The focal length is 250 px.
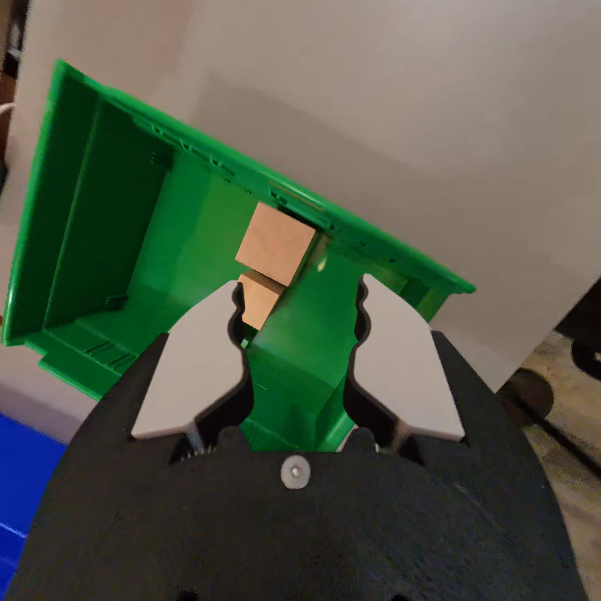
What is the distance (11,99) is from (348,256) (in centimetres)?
39.1

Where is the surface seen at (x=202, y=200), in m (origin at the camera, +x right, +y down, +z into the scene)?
(-0.098, -0.101, 0.254)

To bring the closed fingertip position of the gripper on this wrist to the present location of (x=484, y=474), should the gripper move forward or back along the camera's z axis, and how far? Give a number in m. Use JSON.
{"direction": "back", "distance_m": 0.092}

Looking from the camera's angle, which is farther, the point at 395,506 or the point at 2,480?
the point at 2,480

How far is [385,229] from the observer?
0.238m

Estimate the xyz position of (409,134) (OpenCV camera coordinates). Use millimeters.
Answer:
(94, -144, 219)

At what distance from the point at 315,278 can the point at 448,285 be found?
12.4 cm

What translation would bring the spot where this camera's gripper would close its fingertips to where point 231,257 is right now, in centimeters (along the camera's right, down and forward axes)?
(-7.1, -3.5, 11.9)

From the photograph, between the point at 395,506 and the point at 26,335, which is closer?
the point at 395,506

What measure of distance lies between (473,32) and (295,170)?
0.169 m

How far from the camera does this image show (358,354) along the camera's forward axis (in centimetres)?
8.1

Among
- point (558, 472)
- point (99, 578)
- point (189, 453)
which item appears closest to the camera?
point (99, 578)

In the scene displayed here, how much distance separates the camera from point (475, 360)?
25.2cm

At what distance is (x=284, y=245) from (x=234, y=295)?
9.7 cm

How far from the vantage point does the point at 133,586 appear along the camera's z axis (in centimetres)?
3.8

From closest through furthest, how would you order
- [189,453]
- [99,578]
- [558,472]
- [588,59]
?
1. [99,578]
2. [189,453]
3. [588,59]
4. [558,472]

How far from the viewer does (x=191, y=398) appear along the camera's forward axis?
0.224 ft

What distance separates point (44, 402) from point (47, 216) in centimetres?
32.6

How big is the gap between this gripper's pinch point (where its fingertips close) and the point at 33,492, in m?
0.430

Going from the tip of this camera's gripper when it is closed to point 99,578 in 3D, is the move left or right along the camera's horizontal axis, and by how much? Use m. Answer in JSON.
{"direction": "left", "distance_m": 0.030}

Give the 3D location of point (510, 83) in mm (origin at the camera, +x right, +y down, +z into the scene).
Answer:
(167, -173, 201)

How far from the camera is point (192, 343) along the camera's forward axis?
8.6cm

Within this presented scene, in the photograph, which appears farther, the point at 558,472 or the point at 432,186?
the point at 558,472

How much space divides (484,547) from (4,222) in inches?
18.71

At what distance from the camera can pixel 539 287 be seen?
229 mm

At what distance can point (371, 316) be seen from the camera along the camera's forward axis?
0.318 ft

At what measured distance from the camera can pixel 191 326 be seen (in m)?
0.094
